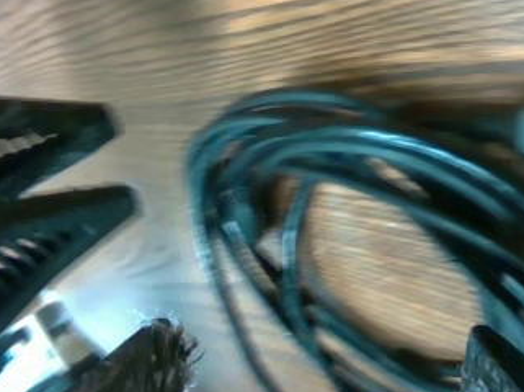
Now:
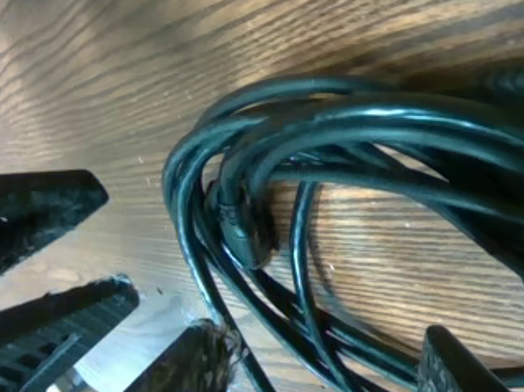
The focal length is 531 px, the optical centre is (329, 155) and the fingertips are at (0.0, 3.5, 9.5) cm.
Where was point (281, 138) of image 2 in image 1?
[293, 140]
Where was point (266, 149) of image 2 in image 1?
[279, 146]
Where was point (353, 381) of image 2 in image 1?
[325, 354]
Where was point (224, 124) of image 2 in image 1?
[247, 119]
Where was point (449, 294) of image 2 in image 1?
[418, 289]
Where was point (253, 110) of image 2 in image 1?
[274, 110]
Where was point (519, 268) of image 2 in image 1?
[474, 276]
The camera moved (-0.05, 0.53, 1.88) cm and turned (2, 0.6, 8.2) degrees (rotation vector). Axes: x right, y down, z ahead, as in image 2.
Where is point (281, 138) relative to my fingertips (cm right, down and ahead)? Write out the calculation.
Match in image 1: (293, 140)
Lens distortion: small
Without the rotation = (293, 140) rotated by (-2, -0.6, -8.2) degrees = (287, 164)
Parallax in y = 164 - 138 = 26 px
Pixels from centre = 164 - 155 = 9 px
Depth = (focal length × move down - pixels from centre × move ahead) / parallax = (531 × 0.53 - 9 × 1.88) / 26 = (281.43 - 16.92) / 26 = 264.51 / 26 = 10.2 cm
Right of the camera = (x - centre x) × depth / focal length = (281 - 329) × 10.2 / 531 = -0.9 cm
Down from the camera = (y - centre y) × depth / focal length = (138 - 155) × 10.2 / 531 = -0.3 cm
Offset = (right, down, depth) - fingertips = (-0.9, -0.3, 10.2) - (0.0, 3.5, 9.5) = (-0.9, -3.8, 0.7) cm
If I closed now, would that point be between the fingertips? no
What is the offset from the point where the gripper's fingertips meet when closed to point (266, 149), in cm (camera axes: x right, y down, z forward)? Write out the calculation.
Match in image 1: (279, 146)
Lens distortion: small
Without the rotation = (279, 146) rotated by (-2, -0.6, -8.2) degrees = (274, 172)
Parallax in y = 172 - 149 = 23 px
Pixels from centre = 172 - 155 = 17 px
Depth = (focal length × move down - pixels from centre × move ahead) / parallax = (531 × 0.53 - 17 × 1.88) / 23 = (281.43 - 31.96) / 23 = 249.47 / 23 = 10.8 cm
Right of the camera = (x - centre x) × depth / focal length = (266 - 329) × 10.8 / 531 = -1.3 cm
Down from the camera = (y - centre y) × depth / focal length = (149 - 155) × 10.8 / 531 = -0.1 cm
Offset = (right, down, depth) - fingertips = (-1.3, -0.1, 10.8) - (0.0, 3.5, 9.5) = (-1.3, -3.6, 1.3) cm
If I closed now, would that point be between the fingertips? no
